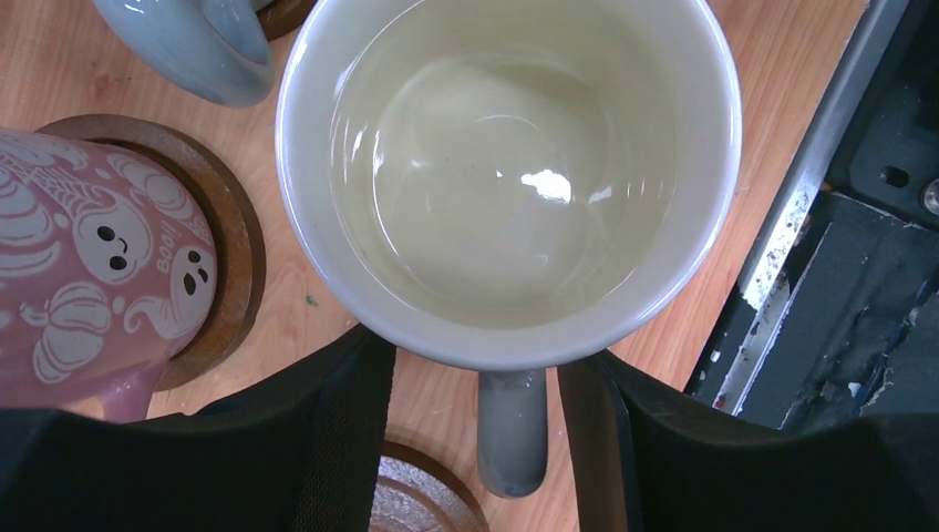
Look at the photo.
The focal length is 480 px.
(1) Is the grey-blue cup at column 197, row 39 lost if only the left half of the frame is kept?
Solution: no
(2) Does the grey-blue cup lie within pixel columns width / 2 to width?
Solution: no
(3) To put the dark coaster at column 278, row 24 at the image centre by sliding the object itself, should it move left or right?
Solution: right
